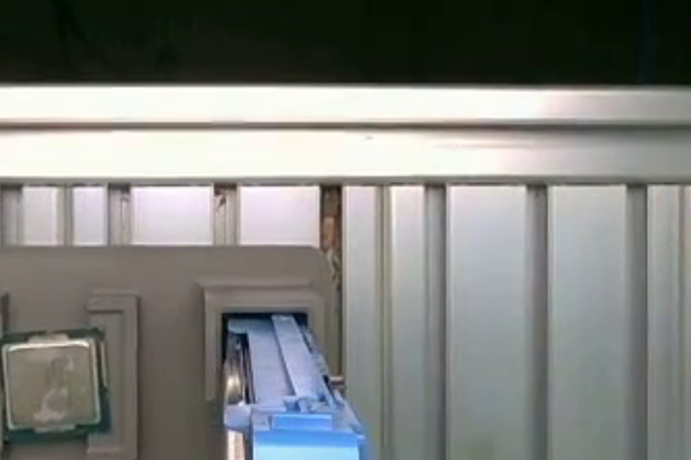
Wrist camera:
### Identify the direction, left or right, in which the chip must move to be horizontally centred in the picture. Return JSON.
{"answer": "right"}

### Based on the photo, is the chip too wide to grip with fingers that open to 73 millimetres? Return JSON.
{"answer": false}

